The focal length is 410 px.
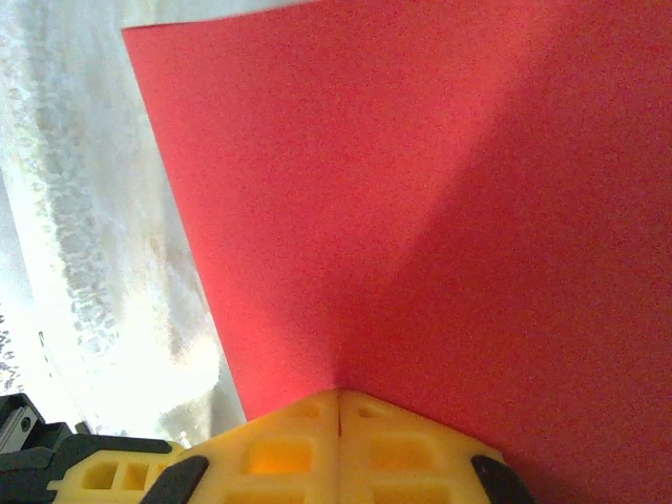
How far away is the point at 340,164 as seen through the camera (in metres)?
0.074

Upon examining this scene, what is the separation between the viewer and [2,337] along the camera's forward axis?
0.580 m

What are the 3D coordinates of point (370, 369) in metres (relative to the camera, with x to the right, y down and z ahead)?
(0.007, 0.022, 0.082)

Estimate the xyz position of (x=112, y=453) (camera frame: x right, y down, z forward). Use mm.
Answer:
(-84, 74, 154)

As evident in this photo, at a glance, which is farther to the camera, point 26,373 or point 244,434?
point 26,373

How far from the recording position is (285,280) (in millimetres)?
94

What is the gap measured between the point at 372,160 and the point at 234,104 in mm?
40

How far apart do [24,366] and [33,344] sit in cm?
3.6

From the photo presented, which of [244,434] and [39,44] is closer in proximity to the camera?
[244,434]

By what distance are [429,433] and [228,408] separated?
0.097 meters

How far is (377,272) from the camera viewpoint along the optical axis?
0.074 metres

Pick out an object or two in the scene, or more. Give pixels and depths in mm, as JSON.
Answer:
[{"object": "red sheet", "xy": [420, 189], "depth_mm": 63}]

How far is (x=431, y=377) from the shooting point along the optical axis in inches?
2.82

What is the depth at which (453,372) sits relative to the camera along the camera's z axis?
0.223 ft

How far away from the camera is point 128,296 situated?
20.9 cm

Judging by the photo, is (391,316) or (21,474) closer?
(391,316)

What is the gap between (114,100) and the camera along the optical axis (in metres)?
0.158
